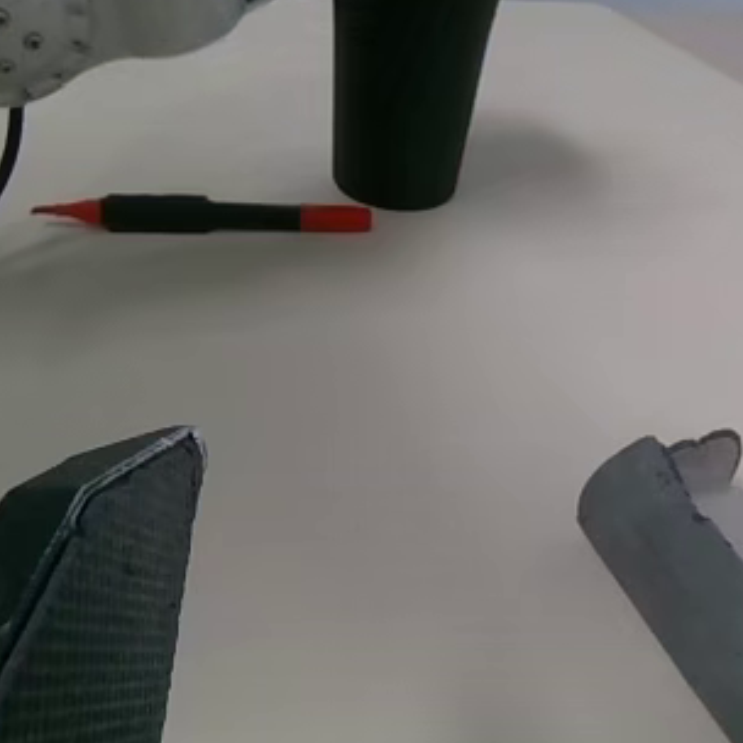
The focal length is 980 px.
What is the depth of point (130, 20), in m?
0.285
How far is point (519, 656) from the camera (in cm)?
24.8
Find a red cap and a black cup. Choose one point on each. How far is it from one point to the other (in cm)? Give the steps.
Red cap: at (336, 218), depth: about 41.6 cm
Black cup: at (421, 45), depth: about 39.3 cm
Difference in the image plane: about 7.6 cm
Depth difference = 41.6 - 39.3 = 2.3 cm
Distance = sqrt(difference in the image plane^2 + depth difference^2) = sqrt(7.6^2 + 2.3^2) = 7.9 cm
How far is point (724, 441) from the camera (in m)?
0.288
